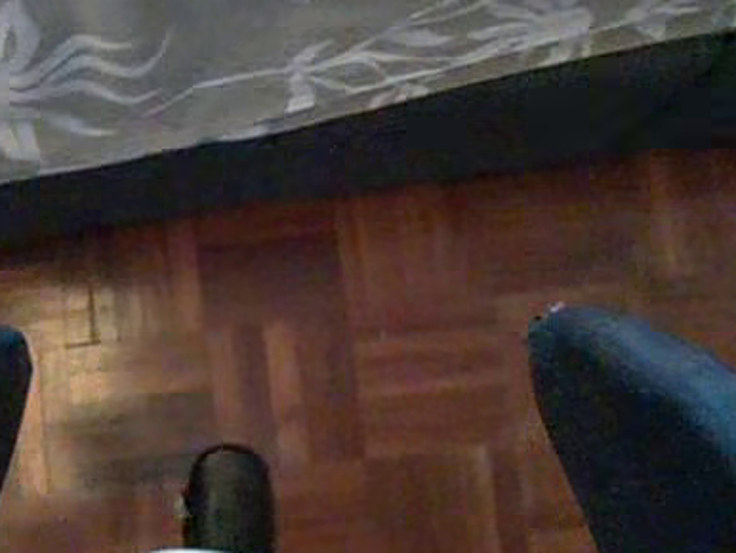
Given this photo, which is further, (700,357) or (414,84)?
(414,84)

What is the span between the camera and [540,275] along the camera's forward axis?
2.244 feet

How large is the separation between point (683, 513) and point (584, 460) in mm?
19

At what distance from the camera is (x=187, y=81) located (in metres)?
0.42

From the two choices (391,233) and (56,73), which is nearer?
(56,73)

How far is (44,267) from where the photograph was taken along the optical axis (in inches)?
26.11

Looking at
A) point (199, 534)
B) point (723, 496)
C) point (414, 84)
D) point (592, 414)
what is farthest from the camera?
point (199, 534)

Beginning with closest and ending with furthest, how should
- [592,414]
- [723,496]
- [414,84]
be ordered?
[723,496]
[592,414]
[414,84]

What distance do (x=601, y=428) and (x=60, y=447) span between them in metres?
0.65

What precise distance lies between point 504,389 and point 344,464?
0.496ft

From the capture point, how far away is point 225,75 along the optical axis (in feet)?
1.41

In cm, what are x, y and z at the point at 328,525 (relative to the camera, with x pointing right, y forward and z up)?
(-3.5, 65.5, -21.4)

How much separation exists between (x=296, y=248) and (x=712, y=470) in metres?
0.61

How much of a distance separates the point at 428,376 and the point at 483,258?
4.45 inches

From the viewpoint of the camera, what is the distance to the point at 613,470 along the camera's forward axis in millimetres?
87

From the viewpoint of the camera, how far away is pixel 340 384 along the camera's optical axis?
0.67 metres

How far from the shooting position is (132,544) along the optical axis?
0.64m

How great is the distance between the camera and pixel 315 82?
46.1cm

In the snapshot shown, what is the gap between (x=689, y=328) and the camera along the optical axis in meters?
0.69

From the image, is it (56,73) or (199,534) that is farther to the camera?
(199,534)

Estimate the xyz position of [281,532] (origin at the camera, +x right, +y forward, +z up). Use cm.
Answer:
(-7.5, 65.2, -22.1)

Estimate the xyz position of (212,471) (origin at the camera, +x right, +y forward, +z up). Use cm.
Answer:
(-12.9, 62.3, -16.3)

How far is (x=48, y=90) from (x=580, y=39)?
1.002 feet
